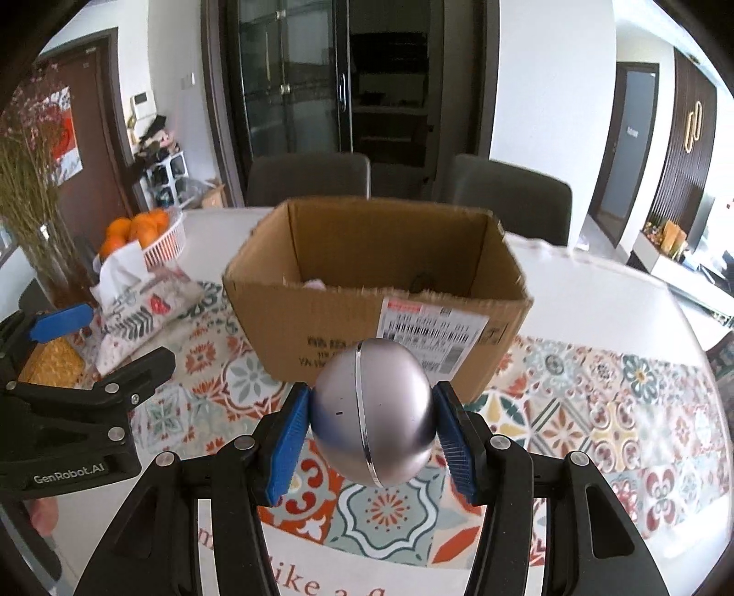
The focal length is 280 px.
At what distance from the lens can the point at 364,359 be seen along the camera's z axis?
0.11 metres

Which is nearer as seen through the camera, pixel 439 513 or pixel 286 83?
pixel 439 513

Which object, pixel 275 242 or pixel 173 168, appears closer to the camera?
pixel 275 242

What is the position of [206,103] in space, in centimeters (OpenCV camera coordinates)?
(-97.9, -126.6, 110.8)

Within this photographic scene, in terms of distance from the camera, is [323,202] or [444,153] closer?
[323,202]

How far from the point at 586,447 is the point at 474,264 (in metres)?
0.26

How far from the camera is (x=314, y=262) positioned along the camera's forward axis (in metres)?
0.35

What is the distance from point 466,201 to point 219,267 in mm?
614

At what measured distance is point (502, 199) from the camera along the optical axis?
64.6cm

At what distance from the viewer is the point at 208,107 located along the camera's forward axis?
113.1 centimetres

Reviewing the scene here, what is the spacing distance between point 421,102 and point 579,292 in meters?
2.95

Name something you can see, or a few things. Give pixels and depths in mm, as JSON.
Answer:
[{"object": "cardboard box", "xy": [376, 312], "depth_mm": 194}]

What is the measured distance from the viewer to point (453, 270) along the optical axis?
327 millimetres

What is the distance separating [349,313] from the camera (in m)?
0.20

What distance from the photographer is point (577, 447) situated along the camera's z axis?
0.23 m

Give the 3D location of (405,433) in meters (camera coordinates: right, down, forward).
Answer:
(0.012, 0.043, 0.096)

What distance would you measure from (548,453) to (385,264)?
289 millimetres

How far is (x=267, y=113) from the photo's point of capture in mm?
1241
